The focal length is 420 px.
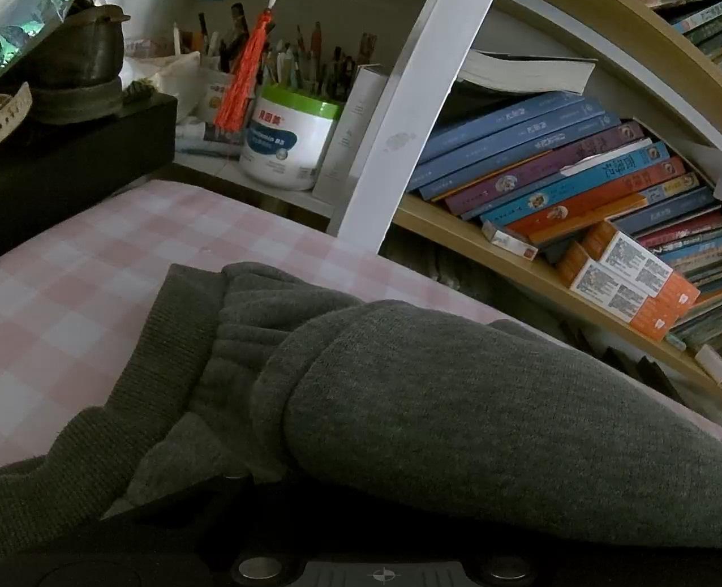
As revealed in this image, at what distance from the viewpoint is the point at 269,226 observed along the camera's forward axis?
342 mm

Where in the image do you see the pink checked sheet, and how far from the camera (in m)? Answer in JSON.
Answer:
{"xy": [46, 301], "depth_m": 0.176}

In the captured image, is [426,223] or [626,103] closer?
[426,223]

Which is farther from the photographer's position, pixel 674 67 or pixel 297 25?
pixel 297 25

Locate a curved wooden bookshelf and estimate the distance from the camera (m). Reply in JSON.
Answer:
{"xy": [555, 279], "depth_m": 0.396}

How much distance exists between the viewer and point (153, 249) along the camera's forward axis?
25.2 cm

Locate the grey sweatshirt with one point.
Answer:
[498,421]

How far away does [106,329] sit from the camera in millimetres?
179

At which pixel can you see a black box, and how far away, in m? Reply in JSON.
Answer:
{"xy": [46, 171], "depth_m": 0.225}

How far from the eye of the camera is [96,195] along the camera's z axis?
0.935 feet

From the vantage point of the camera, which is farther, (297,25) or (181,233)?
(297,25)

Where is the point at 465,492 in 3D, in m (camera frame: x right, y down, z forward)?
(0.019, 0.035, 0.068)

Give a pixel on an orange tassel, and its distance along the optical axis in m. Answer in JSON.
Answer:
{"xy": [246, 75], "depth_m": 0.342}

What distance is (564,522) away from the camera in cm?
5.8

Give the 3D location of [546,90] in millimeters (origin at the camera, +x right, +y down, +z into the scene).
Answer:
(163, -190, 328)

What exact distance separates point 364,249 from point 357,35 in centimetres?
37.5

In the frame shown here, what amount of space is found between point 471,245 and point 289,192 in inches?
7.48

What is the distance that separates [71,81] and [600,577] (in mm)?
376

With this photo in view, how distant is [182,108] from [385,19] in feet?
1.018

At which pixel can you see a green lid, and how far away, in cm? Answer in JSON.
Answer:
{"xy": [302, 101], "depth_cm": 38.4}

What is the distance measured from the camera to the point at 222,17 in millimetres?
540

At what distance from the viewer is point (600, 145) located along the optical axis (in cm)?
37.7

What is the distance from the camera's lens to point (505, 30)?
0.486m
